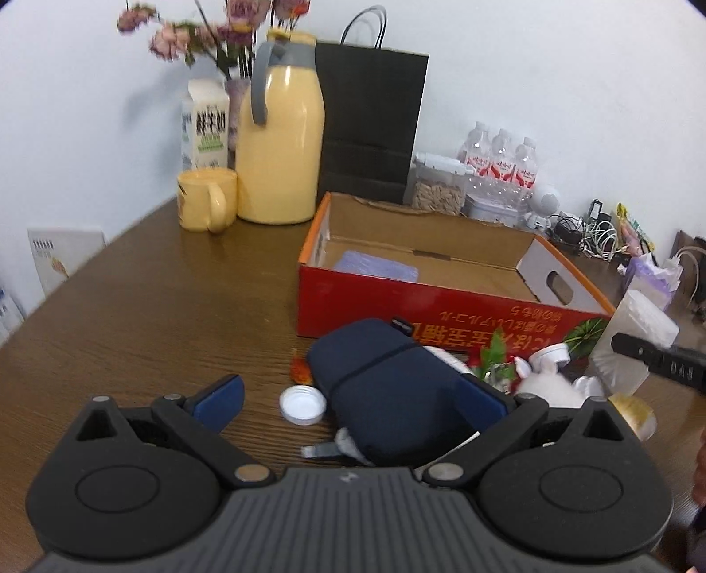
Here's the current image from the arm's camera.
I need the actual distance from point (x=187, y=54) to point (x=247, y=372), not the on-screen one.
54.2 cm
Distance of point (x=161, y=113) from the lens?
61.5 cm
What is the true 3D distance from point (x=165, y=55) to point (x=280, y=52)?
20.0 cm
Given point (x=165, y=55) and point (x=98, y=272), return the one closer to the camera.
Point (x=98, y=272)
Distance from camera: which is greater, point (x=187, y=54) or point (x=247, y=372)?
Point (x=187, y=54)
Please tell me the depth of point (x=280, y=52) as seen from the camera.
38.6 cm
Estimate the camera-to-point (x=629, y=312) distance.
21.2 cm
